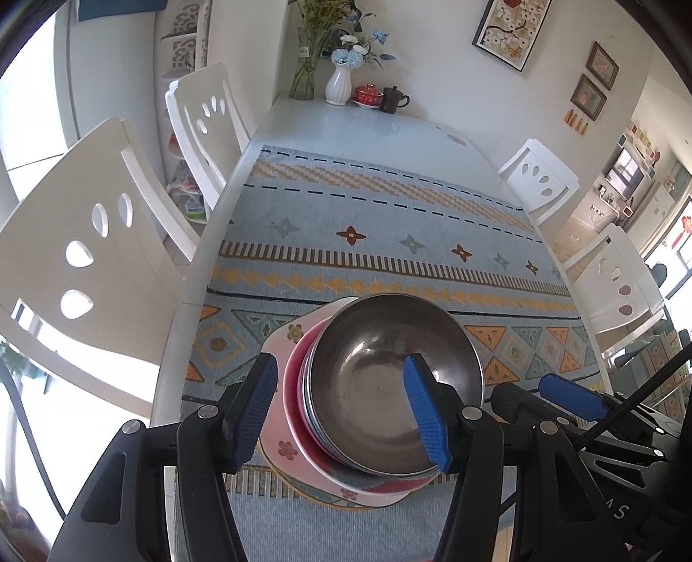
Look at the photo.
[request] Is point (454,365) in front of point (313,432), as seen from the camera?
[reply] no
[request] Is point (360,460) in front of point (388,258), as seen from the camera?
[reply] yes
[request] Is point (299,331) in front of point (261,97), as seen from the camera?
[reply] yes
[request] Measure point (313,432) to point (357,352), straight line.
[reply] Close to 6.1cm.
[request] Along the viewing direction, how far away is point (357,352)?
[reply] About 17.9cm from the camera.
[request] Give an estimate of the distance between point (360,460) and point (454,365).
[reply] roughly 9.4cm
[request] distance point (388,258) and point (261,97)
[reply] About 75.5cm apart.
